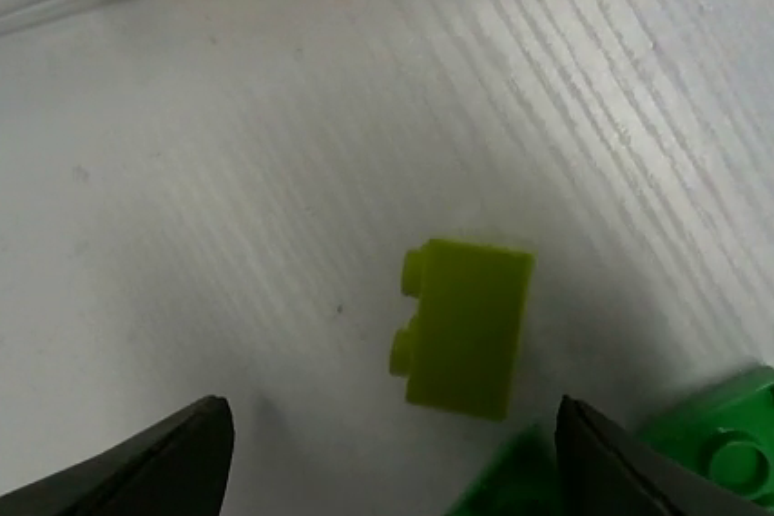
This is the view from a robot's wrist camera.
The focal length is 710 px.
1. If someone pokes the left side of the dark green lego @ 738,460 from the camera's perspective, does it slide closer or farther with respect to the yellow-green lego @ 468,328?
farther
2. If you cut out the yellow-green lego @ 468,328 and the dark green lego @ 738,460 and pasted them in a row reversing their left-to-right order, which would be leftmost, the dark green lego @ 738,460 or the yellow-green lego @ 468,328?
the dark green lego
